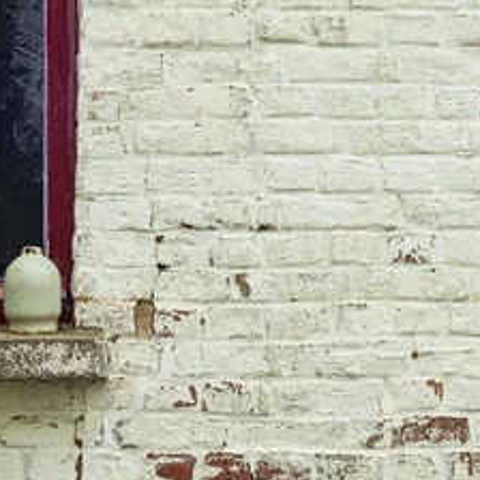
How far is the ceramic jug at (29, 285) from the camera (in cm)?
350.2
